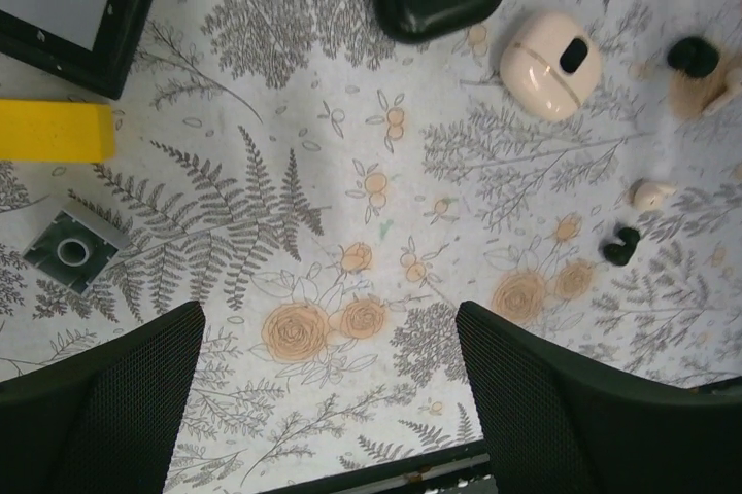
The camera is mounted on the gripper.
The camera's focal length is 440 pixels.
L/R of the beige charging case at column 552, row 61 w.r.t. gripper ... right
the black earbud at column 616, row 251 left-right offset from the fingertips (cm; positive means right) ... +18
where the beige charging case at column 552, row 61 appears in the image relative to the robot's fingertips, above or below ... above
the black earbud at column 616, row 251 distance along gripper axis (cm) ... 10
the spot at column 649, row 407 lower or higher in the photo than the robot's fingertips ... lower
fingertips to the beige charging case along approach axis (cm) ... 13
